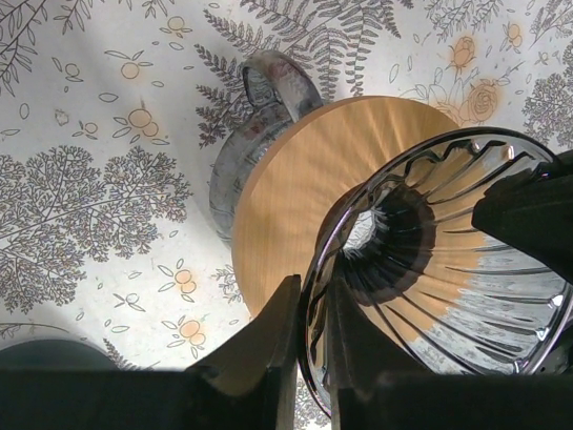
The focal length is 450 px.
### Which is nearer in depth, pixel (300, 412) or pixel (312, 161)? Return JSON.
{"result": "pixel (312, 161)"}

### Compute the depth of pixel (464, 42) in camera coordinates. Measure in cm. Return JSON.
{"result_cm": 29.7}

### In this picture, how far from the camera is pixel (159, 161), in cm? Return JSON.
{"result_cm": 25.6}

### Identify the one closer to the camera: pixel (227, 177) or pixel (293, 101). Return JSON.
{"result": "pixel (293, 101)"}

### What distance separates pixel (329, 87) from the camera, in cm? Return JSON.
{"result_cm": 27.6}

